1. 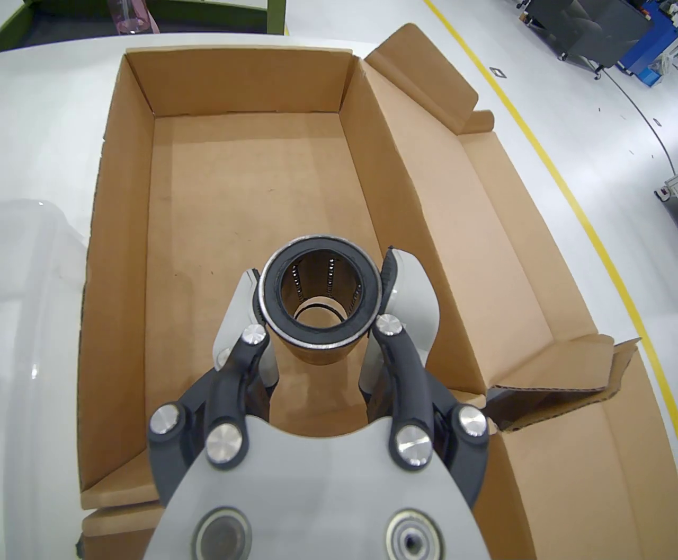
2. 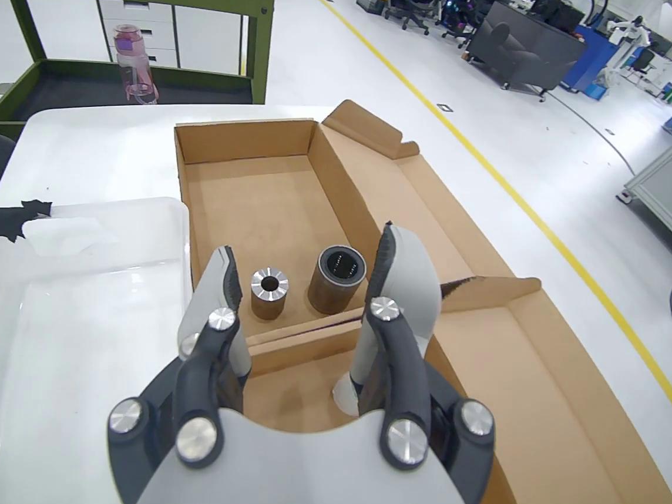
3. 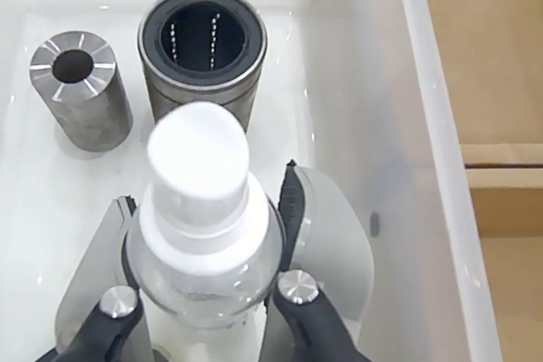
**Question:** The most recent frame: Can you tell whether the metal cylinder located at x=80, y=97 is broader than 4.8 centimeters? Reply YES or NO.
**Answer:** NO.

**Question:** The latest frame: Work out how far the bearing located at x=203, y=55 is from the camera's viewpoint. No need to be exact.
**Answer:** Around 19 centimeters.

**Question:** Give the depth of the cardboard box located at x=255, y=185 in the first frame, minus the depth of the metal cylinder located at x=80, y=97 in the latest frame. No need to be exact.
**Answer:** 7 centimeters.

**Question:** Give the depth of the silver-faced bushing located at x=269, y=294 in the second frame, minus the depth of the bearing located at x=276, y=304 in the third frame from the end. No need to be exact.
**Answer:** 18 centimeters.

